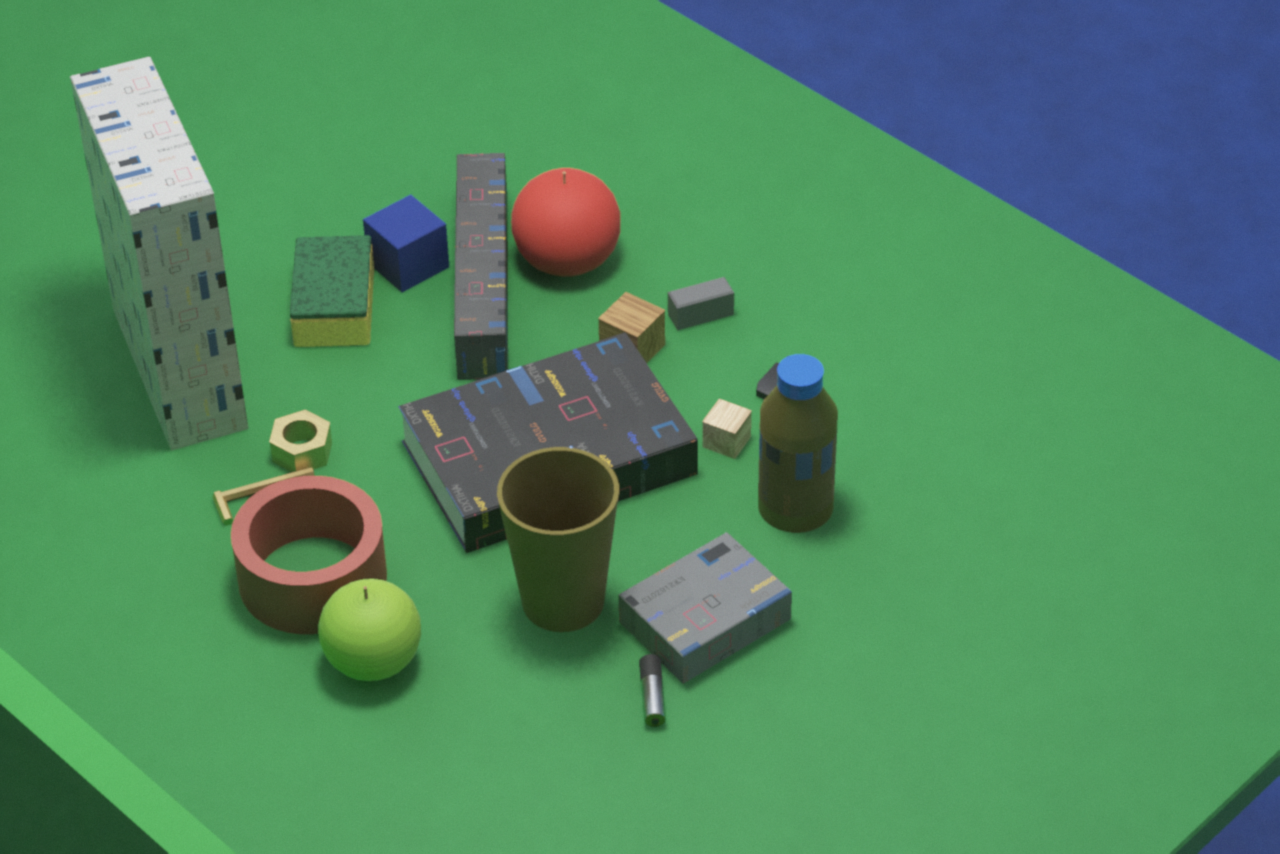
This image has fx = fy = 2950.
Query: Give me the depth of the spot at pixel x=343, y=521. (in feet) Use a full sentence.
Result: The spot at pixel x=343, y=521 lies at roughly 6.5 ft from the camera.
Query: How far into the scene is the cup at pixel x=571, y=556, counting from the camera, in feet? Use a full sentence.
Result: Looking through the camera, the cup at pixel x=571, y=556 is about 6.2 ft away.
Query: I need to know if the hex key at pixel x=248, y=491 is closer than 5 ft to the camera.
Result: no
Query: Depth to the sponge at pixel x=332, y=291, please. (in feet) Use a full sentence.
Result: The camera depth at the sponge at pixel x=332, y=291 is 7.0 ft.
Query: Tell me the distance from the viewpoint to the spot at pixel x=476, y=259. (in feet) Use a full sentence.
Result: The camera sees the spot at pixel x=476, y=259 at a depth of 7.0 ft.
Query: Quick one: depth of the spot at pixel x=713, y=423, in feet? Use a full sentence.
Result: From the lens, the spot at pixel x=713, y=423 is about 6.7 ft away.
